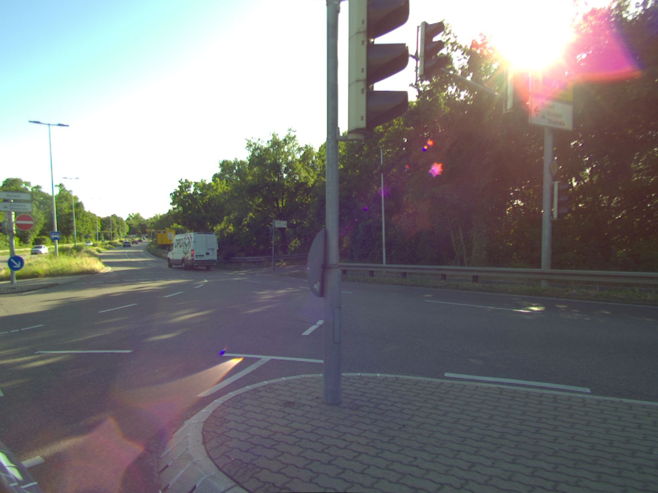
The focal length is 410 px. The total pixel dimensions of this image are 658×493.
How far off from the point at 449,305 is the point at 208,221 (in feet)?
146

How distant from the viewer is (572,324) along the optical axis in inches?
302

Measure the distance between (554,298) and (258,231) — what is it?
23742mm

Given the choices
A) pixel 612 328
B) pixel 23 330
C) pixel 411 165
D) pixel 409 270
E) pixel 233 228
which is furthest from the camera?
pixel 233 228

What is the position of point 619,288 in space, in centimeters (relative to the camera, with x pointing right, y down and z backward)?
(833, 117, -1193)

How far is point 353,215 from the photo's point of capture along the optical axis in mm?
24675

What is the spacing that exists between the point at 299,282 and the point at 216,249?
10.9 meters

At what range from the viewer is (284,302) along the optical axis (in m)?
11.1

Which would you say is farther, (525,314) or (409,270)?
(409,270)

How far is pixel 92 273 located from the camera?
23.4 meters

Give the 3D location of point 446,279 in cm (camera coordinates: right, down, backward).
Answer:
(456, 126, -1602)

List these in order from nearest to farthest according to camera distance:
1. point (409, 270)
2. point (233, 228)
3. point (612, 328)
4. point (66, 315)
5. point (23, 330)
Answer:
point (612, 328) < point (23, 330) < point (66, 315) < point (409, 270) < point (233, 228)

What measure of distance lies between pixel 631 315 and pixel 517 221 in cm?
1209

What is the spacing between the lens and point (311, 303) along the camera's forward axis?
10.8m

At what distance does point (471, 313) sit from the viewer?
8866 millimetres

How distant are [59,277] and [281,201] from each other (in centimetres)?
1657

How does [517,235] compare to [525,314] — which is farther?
[517,235]

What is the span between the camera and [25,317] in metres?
9.50

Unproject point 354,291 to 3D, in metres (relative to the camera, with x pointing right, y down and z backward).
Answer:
(0.84, 1.47, -13.71)

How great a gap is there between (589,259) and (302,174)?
65.0 feet

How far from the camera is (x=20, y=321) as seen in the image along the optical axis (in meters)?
8.96

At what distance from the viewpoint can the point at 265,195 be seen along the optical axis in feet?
102

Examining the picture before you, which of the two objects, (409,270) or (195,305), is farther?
(409,270)
